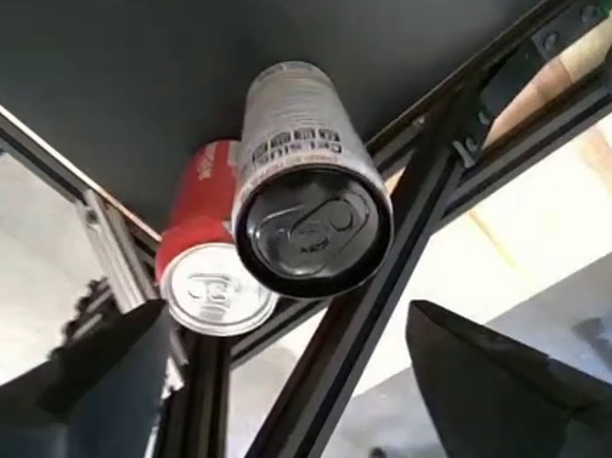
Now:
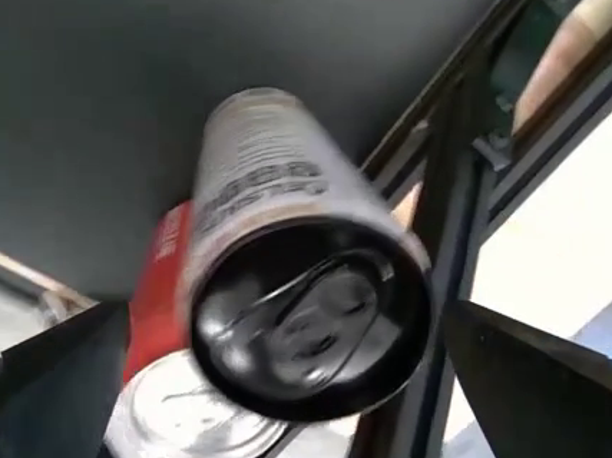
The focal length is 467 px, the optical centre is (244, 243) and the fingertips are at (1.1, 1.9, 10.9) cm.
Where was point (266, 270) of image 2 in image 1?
[294, 192]
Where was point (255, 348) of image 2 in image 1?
[272, 245]
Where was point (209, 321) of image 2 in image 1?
[253, 216]
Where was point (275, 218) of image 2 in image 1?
[309, 160]
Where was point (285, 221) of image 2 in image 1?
[315, 163]
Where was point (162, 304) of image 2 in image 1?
[204, 208]
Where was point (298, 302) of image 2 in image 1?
[309, 216]
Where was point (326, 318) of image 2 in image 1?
[324, 229]
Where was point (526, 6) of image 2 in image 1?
[520, 45]
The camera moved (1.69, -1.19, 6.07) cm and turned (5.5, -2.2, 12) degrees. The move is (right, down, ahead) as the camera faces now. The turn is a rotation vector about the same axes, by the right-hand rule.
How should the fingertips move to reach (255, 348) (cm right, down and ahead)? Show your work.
Same point in image 1: (272, 245)
Lens distortion: small
Without the rotation = (272, 245) rotated by (-5.5, 2.2, -12) degrees = (295, 282)
Disparity in y = 282 - 348 = -66 px
Pixels from centre = 282 - 243 = 39 px
Depth = (focal length * move down - pixels from centre * move ahead) / disparity = (467 * (-1.19) - 39 * 6.07) / (-66) = (-555.73 - 236.73) / (-66) = -792.46 / (-66) = 12.0 cm
Right of the camera = (x - centre x) * depth / focal length = (255 - 244) * 12.0 / 467 = 0.3 cm
Down from the camera = (y - centre y) * depth / focal length = (348 - 243) * 12.0 / 467 = 2.7 cm
Offset = (right, down, depth) - fingertips = (0.3, 2.7, 12.0) - (1.1, 1.9, 10.9) = (-0.8, 0.8, 1.1) cm
Between the fingers? maybe
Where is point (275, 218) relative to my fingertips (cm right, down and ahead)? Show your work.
Same point in image 1: (309, 160)
Lens distortion: small
Without the rotation = (309, 160) rotated by (-5.5, 2.2, -12) degrees = (312, 192)
Disparity in x = 312 - 275 = 37 px
Pixels from centre = 312 - 244 = 68 px
Depth = (focal length * move right - pixels from centre * move ahead) / disparity = (467 * 1.69 - 68 * 6.07) / 37 = (789.23 - 412.76) / 37 = 376.47 / 37 = 10.2 cm
Right of the camera = (x - centre x) * depth / focal length = (275 - 244) * 10.2 / 467 = 0.7 cm
Down from the camera = (y - centre y) * depth / focal length = (218 - 243) * 10.2 / 467 = -0.5 cm
Offset = (right, down, depth) - fingertips = (0.7, -0.5, 10.2) - (1.1, 1.9, 10.9) = (-0.4, -2.4, -0.7) cm
Between the fingers? no
